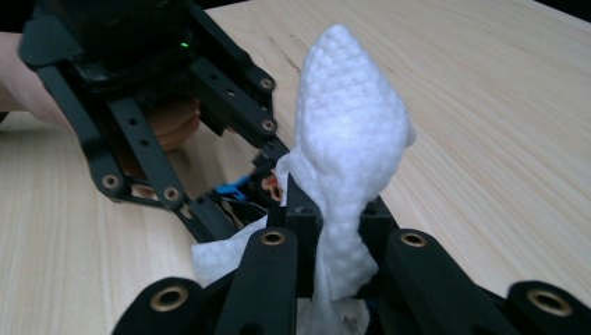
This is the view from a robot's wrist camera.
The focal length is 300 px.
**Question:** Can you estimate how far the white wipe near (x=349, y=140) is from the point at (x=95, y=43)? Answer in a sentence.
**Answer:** That's roughly 4.2 in.

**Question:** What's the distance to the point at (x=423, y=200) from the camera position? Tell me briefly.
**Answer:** Somewhere near 7.7 in.

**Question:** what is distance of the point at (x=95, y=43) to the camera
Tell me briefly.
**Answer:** Close to 4.6 in.

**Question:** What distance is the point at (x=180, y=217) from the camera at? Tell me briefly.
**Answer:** 4.9 in or so.

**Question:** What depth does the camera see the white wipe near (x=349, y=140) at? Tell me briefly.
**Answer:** Roughly 3.3 in from the viewpoint.

